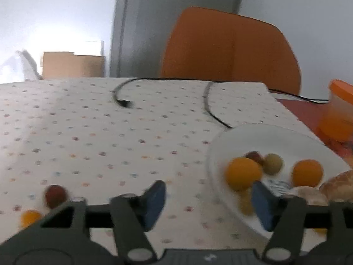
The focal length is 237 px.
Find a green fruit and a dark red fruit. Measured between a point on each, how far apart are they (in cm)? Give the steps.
Green fruit: pixel (273, 162), depth ≈ 28.6 cm
Dark red fruit: pixel (55, 193), depth ≈ 18.0 cm
Offset across the image ≈ 22.4 cm
Depth offset = 28.6 − 18.0 = 10.6 cm
Straight-line distance = √(offset across the image² + depth offset²) = √(22.4² + 10.6²) = 24.8 cm
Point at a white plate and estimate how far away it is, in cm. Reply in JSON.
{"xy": [276, 136], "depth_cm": 33.1}
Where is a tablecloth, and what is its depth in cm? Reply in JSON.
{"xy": [85, 133], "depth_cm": 28.6}
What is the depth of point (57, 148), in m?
0.248
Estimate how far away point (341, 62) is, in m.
0.890
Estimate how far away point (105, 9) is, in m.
1.314
